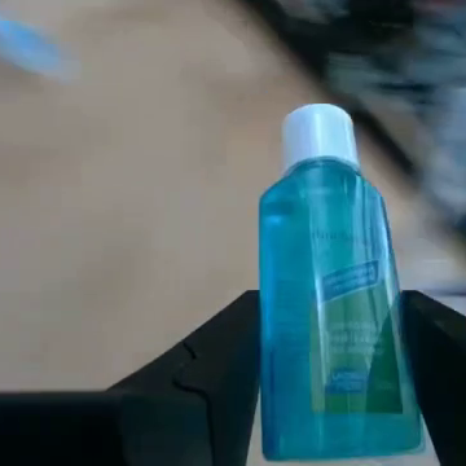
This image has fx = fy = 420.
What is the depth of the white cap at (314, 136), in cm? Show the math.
Actual size ≈ 2.1 cm
Opposite edges: (282, 137), (353, 135)
Apparent size = sqrt((353 - 282)^2 + (137 - 135)^2) = 71 px
Depth = focal length * actual size / apparent size = 420 * 2.1 / 71 = 12.4 cm
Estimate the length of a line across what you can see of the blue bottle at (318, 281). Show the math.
Actual size ≈ 3.3 cm
Opposite edges: (259, 283), (396, 280)
Apparent size = sqrt((396 - 259)^2 + (283 - 280)^2) = 137 px
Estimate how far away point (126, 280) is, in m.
0.20
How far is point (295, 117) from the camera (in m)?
0.12
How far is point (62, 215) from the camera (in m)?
0.20
